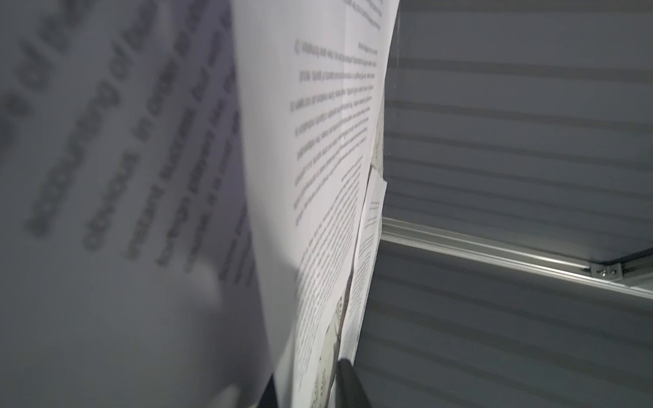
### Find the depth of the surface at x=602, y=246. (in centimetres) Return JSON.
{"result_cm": 50.8}

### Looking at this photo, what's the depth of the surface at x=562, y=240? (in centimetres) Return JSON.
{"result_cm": 52.8}

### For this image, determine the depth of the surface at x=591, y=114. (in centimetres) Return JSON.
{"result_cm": 29.3}

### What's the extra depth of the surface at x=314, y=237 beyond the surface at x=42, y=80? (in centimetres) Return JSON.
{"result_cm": 9.2}

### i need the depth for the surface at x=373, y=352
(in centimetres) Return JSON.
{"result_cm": 59.3}

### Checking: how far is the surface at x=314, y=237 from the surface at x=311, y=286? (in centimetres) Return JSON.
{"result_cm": 2.4}

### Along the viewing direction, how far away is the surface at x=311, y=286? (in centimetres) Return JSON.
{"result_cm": 12.9}

